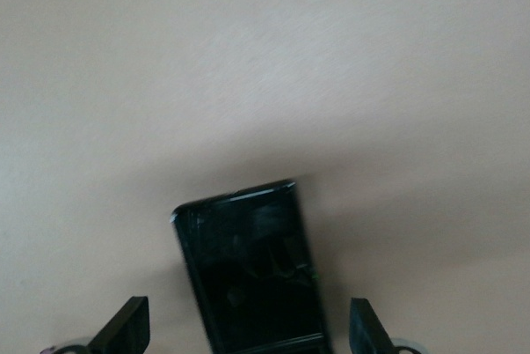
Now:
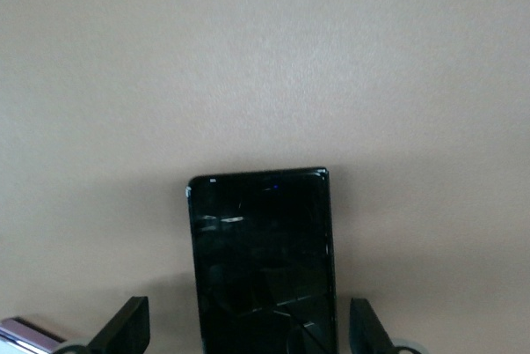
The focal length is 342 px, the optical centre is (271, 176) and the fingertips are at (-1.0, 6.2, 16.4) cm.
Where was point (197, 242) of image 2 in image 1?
[190, 259]
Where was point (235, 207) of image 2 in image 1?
[216, 229]
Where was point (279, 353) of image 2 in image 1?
[279, 335]
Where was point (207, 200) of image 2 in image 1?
[191, 227]
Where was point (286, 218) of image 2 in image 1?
[263, 230]
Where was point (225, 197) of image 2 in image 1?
[206, 221]
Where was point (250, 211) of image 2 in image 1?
[230, 231]
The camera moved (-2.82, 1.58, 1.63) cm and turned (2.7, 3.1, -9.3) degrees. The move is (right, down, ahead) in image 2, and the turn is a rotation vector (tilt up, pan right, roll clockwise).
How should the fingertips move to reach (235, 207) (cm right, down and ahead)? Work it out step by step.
In image 1: (216, 229)
Lens distortion: small
Corrected for the turn = (216, 229) rotated by (-2.7, -3.1, 9.3) degrees = (187, 235)
Shift in x = 187 - 235 = -48 px
Pixels from centre = 187 - 271 = -84 px
Depth = (focal length * move right - pixels from centre * move ahead) / shift = (342 * (-2.82) - (-84) * 1.63) / (-48) = (-964.44 - (-136.92)) / (-48) = -827.52 / (-48) = 17.2 cm
Right of the camera = (x - centre x) * depth / focal length = (235 - 271) * 17.2 / 342 = -1.8 cm
Down from the camera = (y - centre y) * depth / focal length = (207 - 176) * 17.2 / 342 = 1.6 cm
From the fingertips = (right, down, depth) - fingertips = (-1.8, 1.6, 17.2) - (-1.0, 6.2, 16.4) = (-0.8, -4.6, 0.8) cm
Between the fingers? no
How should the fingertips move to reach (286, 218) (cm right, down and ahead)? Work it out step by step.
In image 1: (263, 230)
Lens distortion: small
Corrected for the turn = (263, 230) rotated by (-2.7, -3.1, 9.3) degrees = (234, 243)
Shift in x = 234 - 286 = -52 px
Pixels from centre = 234 - 271 = -37 px
Depth = (focal length * move right - pixels from centre * move ahead) / shift = (342 * (-2.82) - (-37) * 1.63) / (-52) = (-964.44 - (-60.31)) / (-52) = -904.13 / (-52) = 17.4 cm
Right of the camera = (x - centre x) * depth / focal length = (286 - 271) * 17.4 / 342 = 0.8 cm
Down from the camera = (y - centre y) * depth / focal length = (218 - 176) * 17.4 / 342 = 2.1 cm
From the fingertips = (right, down, depth) - fingertips = (0.8, 2.1, 17.4) - (-1.0, 6.2, 16.4) = (1.8, -4.1, 1.0) cm
Between the fingers? no
